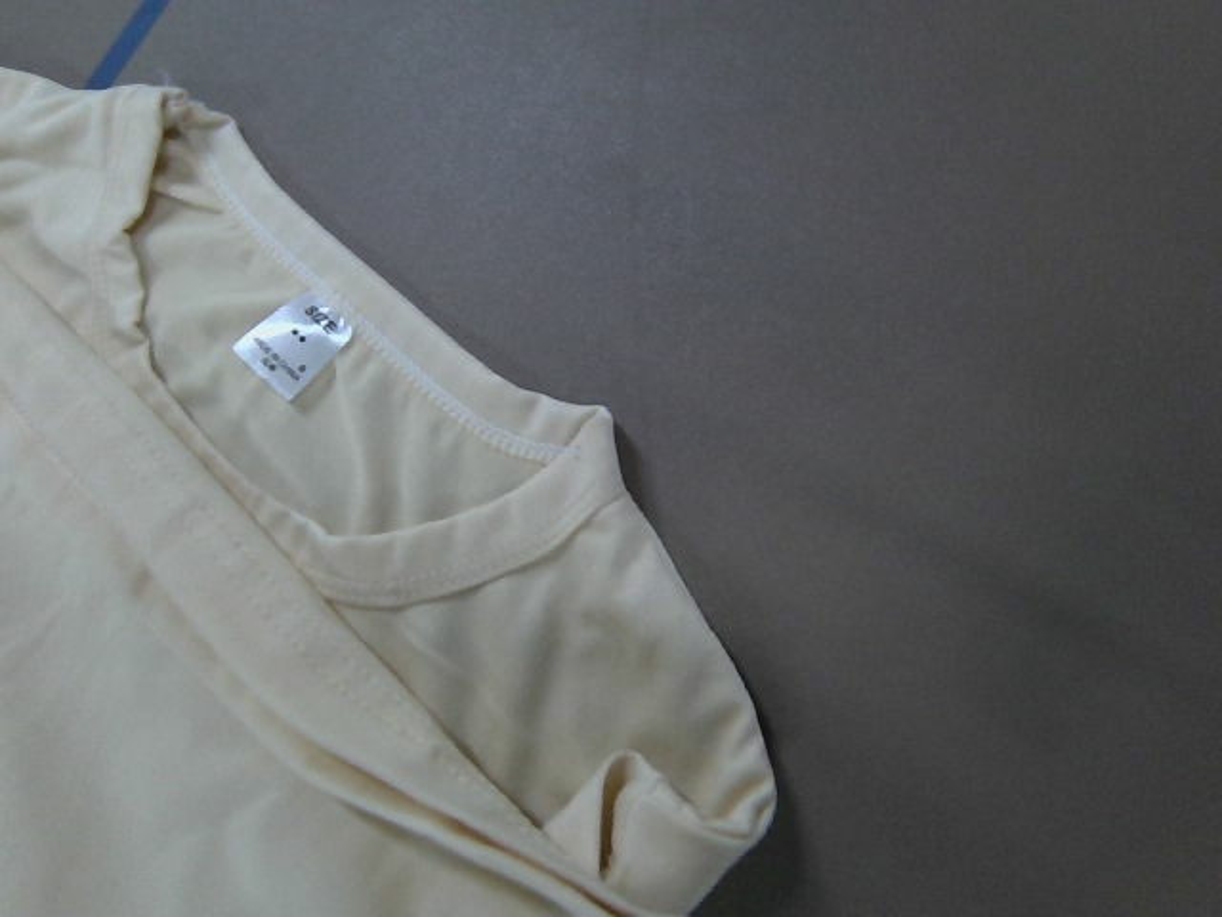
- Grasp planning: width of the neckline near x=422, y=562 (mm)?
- 69mm
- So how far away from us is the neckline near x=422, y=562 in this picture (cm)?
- 20.9cm
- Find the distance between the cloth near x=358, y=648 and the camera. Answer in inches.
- 8.1in
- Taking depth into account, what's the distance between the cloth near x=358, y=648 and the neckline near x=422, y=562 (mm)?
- 25mm
